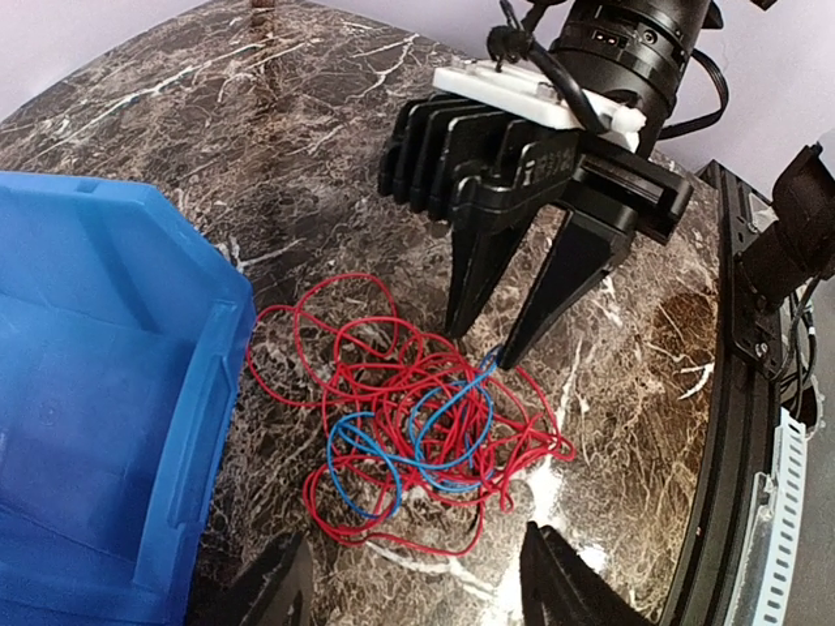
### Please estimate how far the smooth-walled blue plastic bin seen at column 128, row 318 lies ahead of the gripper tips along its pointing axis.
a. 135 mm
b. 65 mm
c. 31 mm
a

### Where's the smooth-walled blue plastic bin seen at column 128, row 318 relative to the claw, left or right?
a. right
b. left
b

